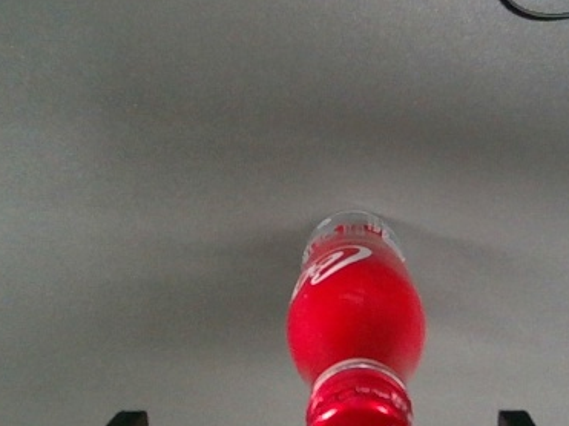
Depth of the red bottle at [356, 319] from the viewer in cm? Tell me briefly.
The depth is 18.6 cm.
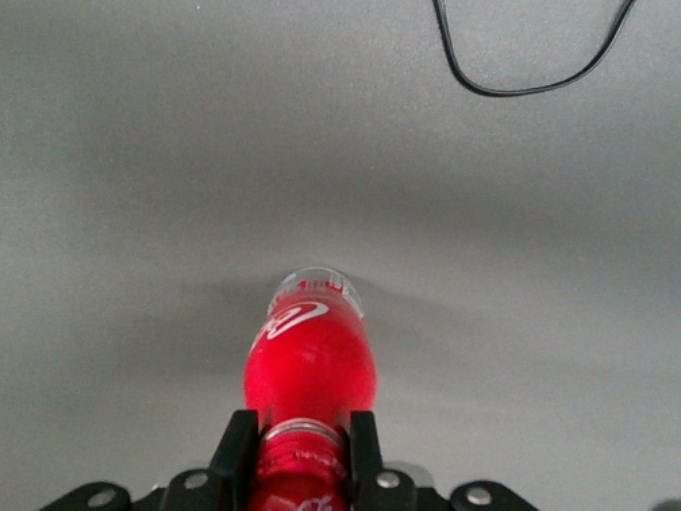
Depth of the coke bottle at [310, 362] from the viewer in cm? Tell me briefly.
The depth is 16.9 cm.
